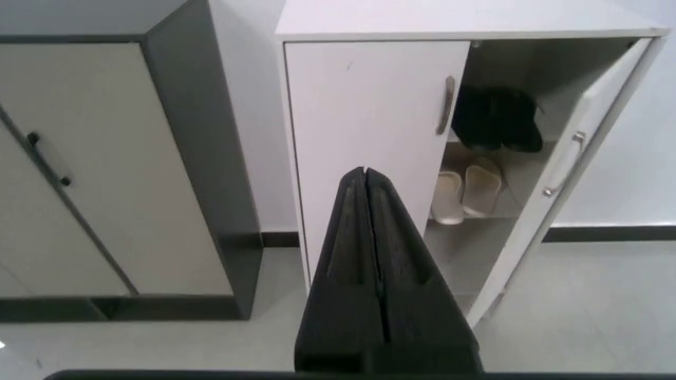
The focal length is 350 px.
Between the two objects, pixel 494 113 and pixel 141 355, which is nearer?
pixel 494 113

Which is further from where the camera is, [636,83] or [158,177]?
[158,177]

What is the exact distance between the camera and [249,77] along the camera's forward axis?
762 mm

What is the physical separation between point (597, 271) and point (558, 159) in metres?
0.743

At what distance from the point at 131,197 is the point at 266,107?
1.127 feet

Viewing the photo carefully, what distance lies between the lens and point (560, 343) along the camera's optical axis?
92.0 cm

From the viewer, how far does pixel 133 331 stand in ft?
3.098

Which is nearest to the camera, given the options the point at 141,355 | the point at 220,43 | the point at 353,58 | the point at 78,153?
the point at 353,58

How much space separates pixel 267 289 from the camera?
3.376 feet

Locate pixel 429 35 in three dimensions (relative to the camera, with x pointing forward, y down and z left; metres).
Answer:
(0.436, -0.199, -0.118)

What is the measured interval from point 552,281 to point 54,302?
139.2cm

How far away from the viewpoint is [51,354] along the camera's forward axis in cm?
91.2

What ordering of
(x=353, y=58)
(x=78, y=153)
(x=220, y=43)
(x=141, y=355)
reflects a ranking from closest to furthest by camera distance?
(x=353, y=58)
(x=78, y=153)
(x=220, y=43)
(x=141, y=355)

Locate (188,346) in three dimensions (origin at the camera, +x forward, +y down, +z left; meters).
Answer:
(0.916, 0.394, 0.380)

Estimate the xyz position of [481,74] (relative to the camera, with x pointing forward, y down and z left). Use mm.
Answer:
(756, -261, -316)

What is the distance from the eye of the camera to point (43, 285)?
839mm

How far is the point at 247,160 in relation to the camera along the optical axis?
2.990 feet

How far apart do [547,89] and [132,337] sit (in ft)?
3.720

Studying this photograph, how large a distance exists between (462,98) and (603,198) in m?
0.703

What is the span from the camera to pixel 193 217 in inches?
26.05

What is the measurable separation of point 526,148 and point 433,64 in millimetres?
252

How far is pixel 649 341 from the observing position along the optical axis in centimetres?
92.1
